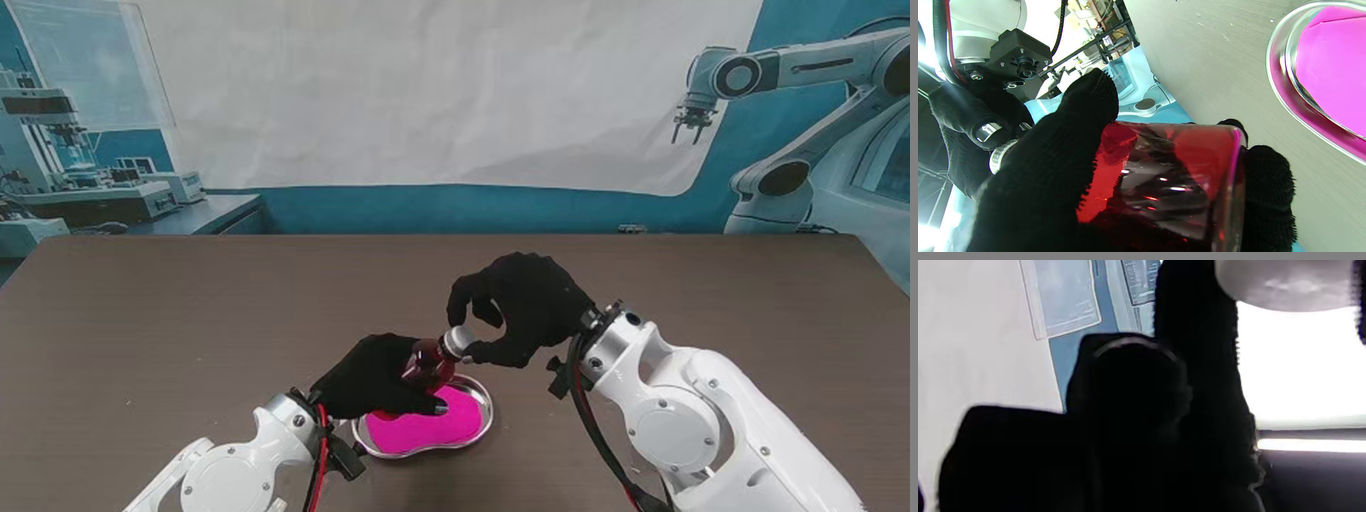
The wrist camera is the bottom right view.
Query: Estimate depth: the point at (937,366). Use m. Return JSON.
Result: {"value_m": 0.643}
Query: Say which is more distant from the camera: the point at (1300,466) or the point at (1010,329). Return JSON.
Result: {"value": "point at (1300,466)"}
Query: Quick one: the point at (1033,348) or the point at (1285,410), which is farther out from the camera? Return JSON.
Result: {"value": "point at (1285,410)"}
Query: From this vantage point, how far off is the point at (931,435) in m? Return JSON.
Result: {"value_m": 0.639}
Query: Camera distance of the point at (1290,463) in m? Return JSON.
Result: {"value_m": 3.230}
